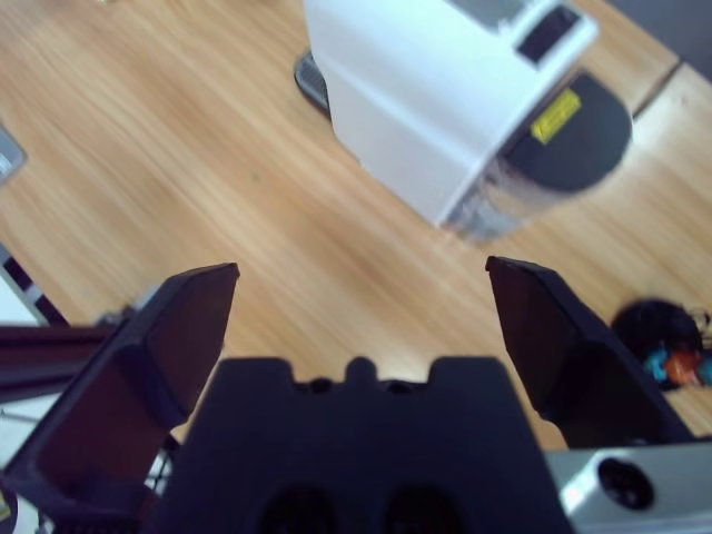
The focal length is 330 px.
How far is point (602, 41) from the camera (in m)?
0.437
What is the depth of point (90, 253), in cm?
39.3
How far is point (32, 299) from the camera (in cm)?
39.1
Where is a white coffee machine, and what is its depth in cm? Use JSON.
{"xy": [434, 90], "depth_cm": 23.1}
